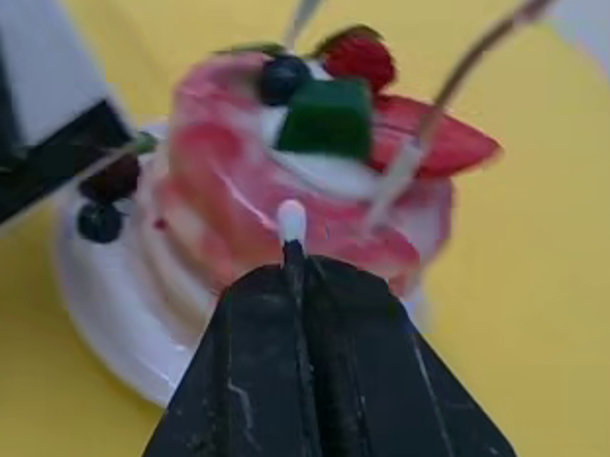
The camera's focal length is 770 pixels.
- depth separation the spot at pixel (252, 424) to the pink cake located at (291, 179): 12.0 cm
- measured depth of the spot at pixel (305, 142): 18.6 cm
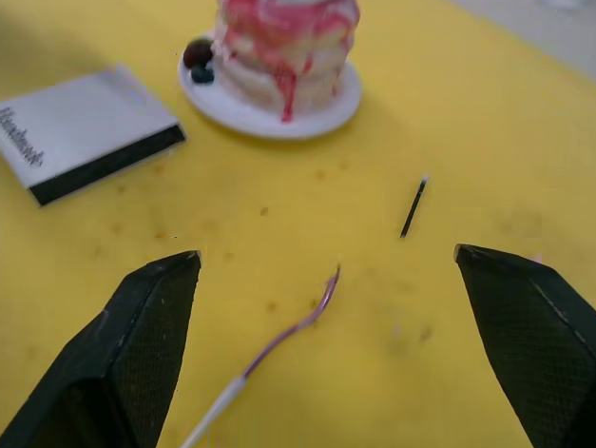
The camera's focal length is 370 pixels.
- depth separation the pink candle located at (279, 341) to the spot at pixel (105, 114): 4.9 cm
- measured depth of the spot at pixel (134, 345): 6.2 cm
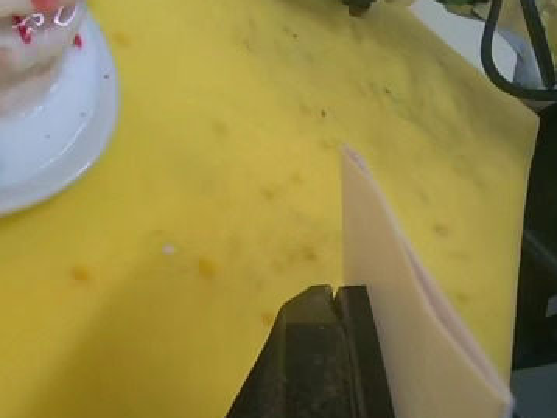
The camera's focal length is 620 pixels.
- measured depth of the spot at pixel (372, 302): 7.0 cm
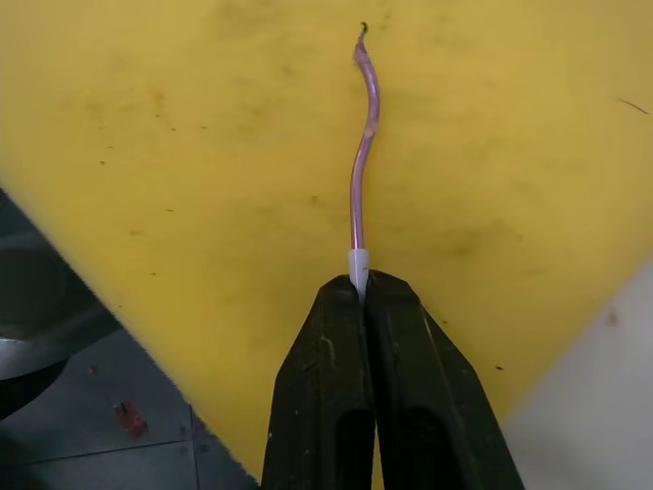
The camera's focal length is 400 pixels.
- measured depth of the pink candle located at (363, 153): 10.7 cm
